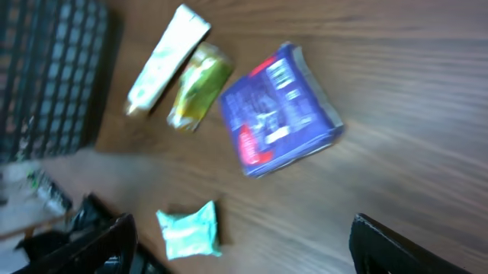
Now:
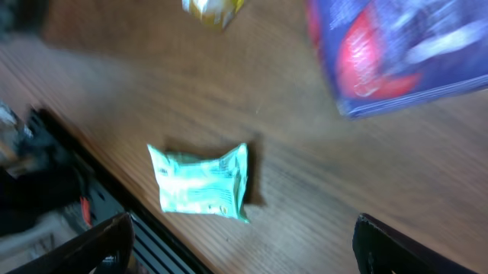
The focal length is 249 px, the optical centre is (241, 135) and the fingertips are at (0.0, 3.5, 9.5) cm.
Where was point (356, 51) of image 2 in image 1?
[244, 141]
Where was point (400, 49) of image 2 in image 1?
[261, 138]
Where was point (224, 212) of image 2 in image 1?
[204, 251]
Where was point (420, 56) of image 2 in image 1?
[270, 141]
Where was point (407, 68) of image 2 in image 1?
[266, 147]
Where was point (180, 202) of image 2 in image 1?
[178, 249]
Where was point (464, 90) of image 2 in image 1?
[294, 155]
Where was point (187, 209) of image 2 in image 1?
[182, 253]
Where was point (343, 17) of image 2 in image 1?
[236, 125]
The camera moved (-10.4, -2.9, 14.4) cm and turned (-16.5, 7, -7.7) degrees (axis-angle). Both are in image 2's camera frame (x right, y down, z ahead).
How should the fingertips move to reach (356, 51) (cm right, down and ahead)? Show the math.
In image 1: (244, 141)
Lens distortion: small
With the camera's turn undone = (244, 141) rotated by (16.5, -7, 7.7) degrees = (217, 66)
Parallax in x = 217 - 356 = -139 px
Pixels from centre = 217 - 241 = -24 px
Depth = (focal length * move right - pixels from centre * move ahead) / parallax = (249 * (-10.4) - (-24) * 14.4) / (-139) = (-2589.6 - (-345.6)) / (-139) = -2244 / (-139) = 16.1 cm
Right of the camera = (x - centre x) * depth / focal length = (356 - 241) * 16.1 / 249 = 7.4 cm
Down from the camera = (y - centre y) * depth / focal length = (51 - 135) * 16.1 / 249 = -5.4 cm
From the fingertips = (right, down, depth) - fingertips = (7.4, -5.4, 16.1) - (0.0, 3.5, 9.5) = (7.4, -8.9, 6.6) cm
Between the fingers? no
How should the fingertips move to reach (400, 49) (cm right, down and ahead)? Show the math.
In image 1: (261, 138)
Lens distortion: small
With the camera's turn undone = (261, 138) rotated by (16.5, -7, 7.7) degrees = (235, 65)
Parallax in x = 235 - 400 = -165 px
Pixels from centre = 235 - 241 = -6 px
Depth = (focal length * move right - pixels from centre * move ahead) / parallax = (249 * (-10.4) - (-6) * 14.4) / (-165) = (-2589.6 - (-86.4)) / (-165) = -2503.2 / (-165) = 15.2 cm
Right of the camera = (x - centre x) * depth / focal length = (400 - 241) * 15.2 / 249 = 9.7 cm
Down from the camera = (y - centre y) * depth / focal length = (49 - 135) * 15.2 / 249 = -5.2 cm
From the fingertips = (right, down, depth) - fingertips = (9.7, -5.2, 15.2) - (0.0, 3.5, 9.5) = (9.7, -8.7, 5.7) cm
Between the fingers? no
